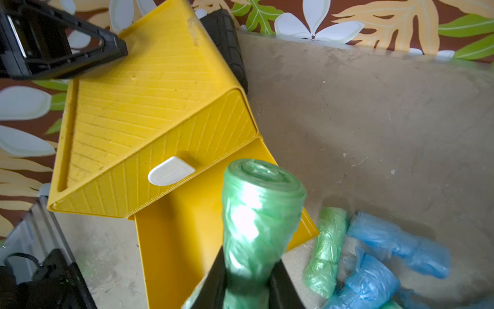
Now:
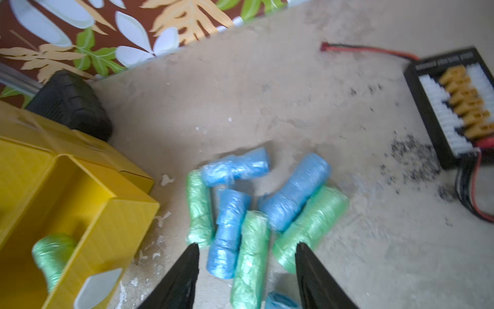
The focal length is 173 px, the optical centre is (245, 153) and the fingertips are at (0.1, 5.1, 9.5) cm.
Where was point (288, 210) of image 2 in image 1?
out of view
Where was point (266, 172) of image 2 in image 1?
[436, 277]
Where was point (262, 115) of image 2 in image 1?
[443, 196]
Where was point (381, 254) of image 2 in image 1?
out of view
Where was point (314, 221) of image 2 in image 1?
out of view
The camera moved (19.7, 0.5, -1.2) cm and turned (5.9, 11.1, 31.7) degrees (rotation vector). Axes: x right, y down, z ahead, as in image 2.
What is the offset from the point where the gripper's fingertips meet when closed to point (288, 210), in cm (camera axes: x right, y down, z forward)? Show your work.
Match in image 1: out of view, so can't triangulate
Estimated depth: about 21.6 cm
Right of the camera: about 5.3 cm
Down from the camera: about 6.5 cm
Offset = (right, down, depth) - fingertips = (5.3, 6.5, 21.6) - (0.1, 5.1, 9.5) = (5.2, 1.4, 12.1) cm
Between the fingers? no
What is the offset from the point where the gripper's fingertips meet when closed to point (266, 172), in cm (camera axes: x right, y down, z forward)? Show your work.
Match in image 1: (436, 277)
Lens distortion: small
With the camera's turn undone = (436, 277) rotated by (-5.9, -11.1, -31.7) degrees = (413, 181)
Shift in x = 413 - 266 = 147 px
Pixels from centre = 413 - 245 = 168 px
Depth = (focal length * move right - pixels from centre * move ahead) / shift = (173 * 19.7 - 168 * (-1.2)) / 147 = (3408.1 - (-201.6)) / 147 = 3609.7 / 147 = 24.6 cm
Right of the camera: about 2.9 cm
Down from the camera: about 2.4 cm
Offset = (right, down, depth) - fingertips = (2.9, 2.4, 24.6) - (0.1, 5.1, 9.5) = (2.8, -2.7, 15.1) cm
Between the fingers? no
